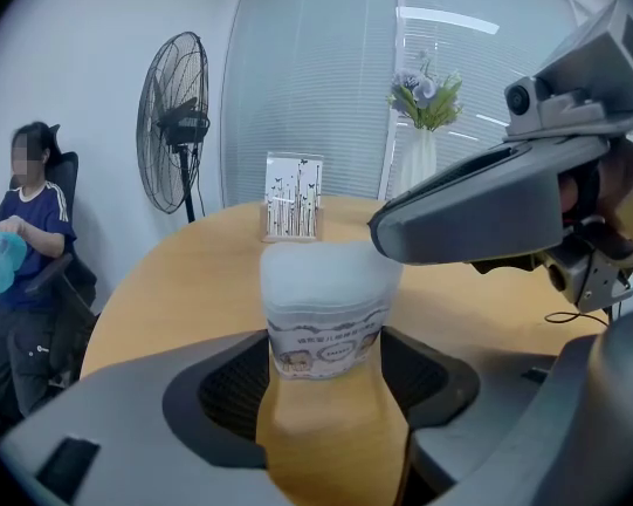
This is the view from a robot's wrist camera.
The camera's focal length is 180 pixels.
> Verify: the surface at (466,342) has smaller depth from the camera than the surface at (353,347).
no
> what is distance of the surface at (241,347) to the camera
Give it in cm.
approx. 7.1 cm
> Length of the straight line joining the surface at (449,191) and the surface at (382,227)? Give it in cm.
approx. 3.0 cm
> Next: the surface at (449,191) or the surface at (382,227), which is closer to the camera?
the surface at (449,191)
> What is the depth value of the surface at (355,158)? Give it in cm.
approx. 78.0 cm
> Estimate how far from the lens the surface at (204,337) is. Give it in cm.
approx. 12.6 cm
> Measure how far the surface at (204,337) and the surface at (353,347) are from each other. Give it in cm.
approx. 11.8 cm
